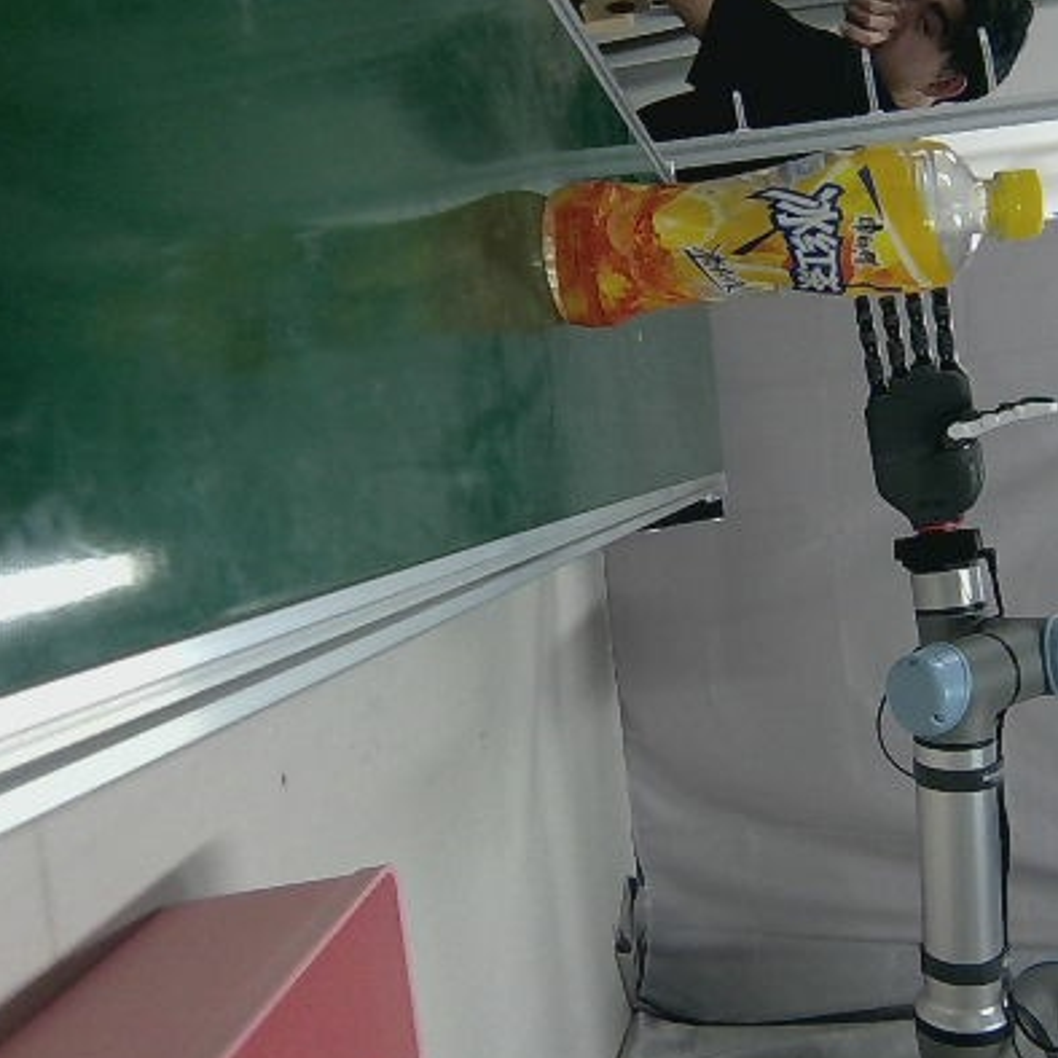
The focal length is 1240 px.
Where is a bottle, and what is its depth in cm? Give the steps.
Pixel: (874, 221)
Edges: (786, 164), (801, 290)
Apparent size = √((801 − 786)² + (290 − 164)²) = 127 px
Real size ≈ 5.4 cm
Depth = focal length × real size / apparent size = 1240 × 5.4 / 127 = 52.7 cm
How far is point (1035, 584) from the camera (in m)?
1.57
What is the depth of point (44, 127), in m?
0.19
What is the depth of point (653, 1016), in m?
1.55
